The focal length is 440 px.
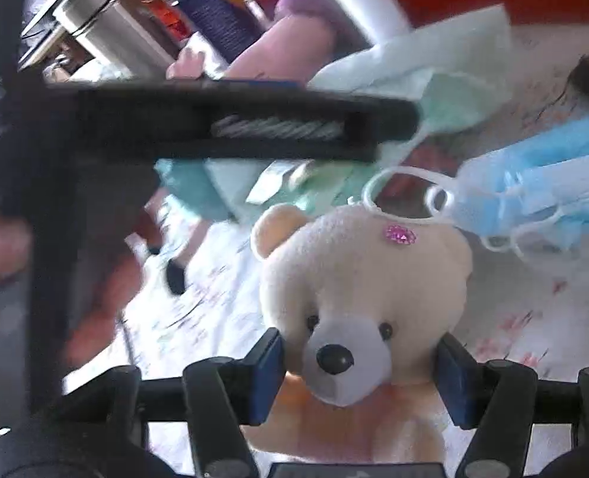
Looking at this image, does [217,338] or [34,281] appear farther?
[217,338]

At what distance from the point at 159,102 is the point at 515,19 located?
0.256 m

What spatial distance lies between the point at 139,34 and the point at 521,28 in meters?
0.301

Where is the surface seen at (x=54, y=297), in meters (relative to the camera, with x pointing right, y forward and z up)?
(-0.069, 0.112, -0.016)

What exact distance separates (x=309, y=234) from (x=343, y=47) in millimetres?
187

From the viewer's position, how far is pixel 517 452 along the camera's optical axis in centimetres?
5.6

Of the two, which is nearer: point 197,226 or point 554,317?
point 554,317

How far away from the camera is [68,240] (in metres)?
0.109

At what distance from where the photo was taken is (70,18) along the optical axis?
30.0cm

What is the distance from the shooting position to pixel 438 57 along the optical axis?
0.201m

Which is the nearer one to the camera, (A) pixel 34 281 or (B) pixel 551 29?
(A) pixel 34 281

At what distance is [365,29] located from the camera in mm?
210

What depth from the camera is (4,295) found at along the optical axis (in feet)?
0.351

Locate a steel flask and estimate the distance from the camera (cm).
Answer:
(116, 22), 31.5 cm

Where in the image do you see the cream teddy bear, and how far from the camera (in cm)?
(359, 294), 11.4 cm

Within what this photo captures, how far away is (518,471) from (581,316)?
13.7 cm

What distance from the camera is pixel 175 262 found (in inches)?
10.98

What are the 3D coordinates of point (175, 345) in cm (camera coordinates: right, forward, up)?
(-8.3, 29.0, -7.2)

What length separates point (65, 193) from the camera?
0.103 m
